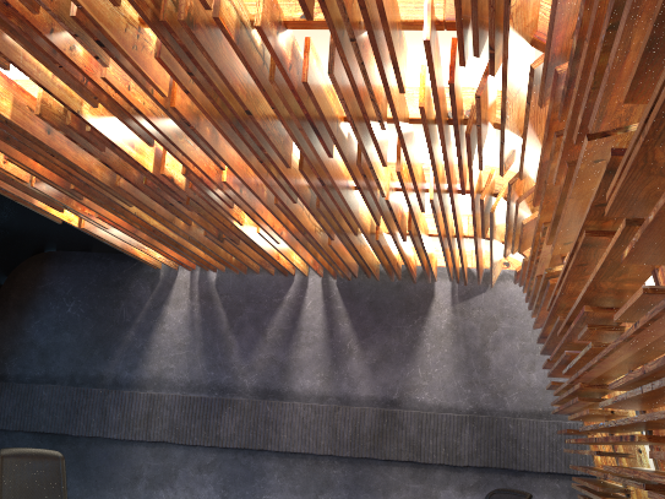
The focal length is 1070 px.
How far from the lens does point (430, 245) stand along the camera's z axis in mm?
9057

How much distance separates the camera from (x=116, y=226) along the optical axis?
8.51 m

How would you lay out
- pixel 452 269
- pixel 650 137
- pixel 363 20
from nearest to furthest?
pixel 650 137 < pixel 363 20 < pixel 452 269

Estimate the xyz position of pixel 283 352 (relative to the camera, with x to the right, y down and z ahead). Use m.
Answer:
(-0.47, 0.97, 10.49)

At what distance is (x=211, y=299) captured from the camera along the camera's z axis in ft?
35.0

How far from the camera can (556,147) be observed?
4.49 m

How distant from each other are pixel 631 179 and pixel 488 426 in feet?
24.0

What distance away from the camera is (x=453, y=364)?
33.6 feet

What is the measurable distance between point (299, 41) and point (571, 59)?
2663 mm

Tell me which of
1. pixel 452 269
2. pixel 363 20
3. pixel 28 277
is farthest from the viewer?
pixel 28 277

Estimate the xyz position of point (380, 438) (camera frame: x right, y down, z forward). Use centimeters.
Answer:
(44, 171, 1021)

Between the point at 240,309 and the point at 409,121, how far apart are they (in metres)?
5.31

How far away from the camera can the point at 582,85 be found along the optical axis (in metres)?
3.49

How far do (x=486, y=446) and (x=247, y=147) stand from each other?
5260 mm

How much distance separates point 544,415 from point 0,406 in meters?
5.23

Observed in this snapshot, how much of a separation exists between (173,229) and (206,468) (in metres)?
2.99

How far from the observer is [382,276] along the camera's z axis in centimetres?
1048

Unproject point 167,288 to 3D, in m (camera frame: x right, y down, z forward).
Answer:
(-1.64, 0.38, 10.76)

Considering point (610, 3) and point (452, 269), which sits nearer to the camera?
point (610, 3)

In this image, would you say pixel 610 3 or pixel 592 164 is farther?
pixel 592 164

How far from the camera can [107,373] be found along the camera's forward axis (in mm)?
10694

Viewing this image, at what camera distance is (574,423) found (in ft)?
32.8

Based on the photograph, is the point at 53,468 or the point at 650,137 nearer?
the point at 650,137
